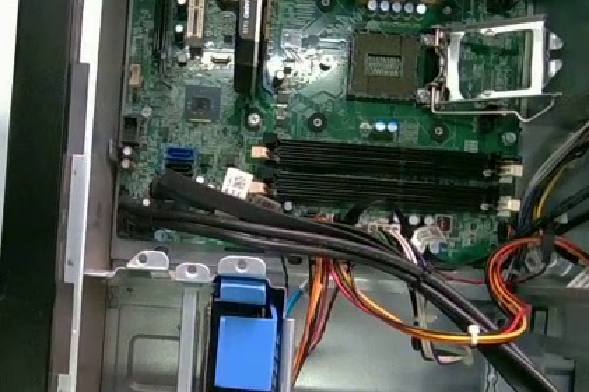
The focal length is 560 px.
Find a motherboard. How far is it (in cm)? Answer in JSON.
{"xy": [287, 60], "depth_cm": 33.8}
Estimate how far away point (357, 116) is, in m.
0.338
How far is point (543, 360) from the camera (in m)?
0.297
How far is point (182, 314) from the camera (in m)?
0.204
